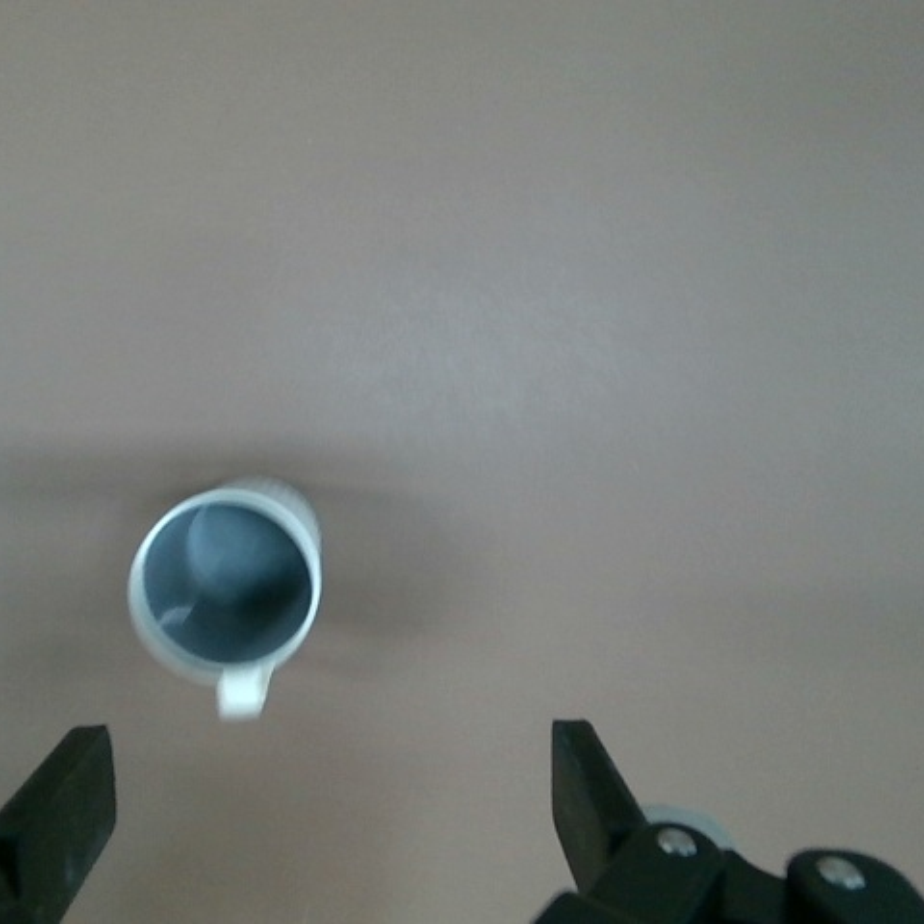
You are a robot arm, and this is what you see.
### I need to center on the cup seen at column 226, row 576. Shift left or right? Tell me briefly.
Left, that's it.

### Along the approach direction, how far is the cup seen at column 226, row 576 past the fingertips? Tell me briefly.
Estimated 10.0 inches.

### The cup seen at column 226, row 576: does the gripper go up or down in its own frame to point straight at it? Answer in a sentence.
Move down.

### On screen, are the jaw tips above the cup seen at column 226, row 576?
No.

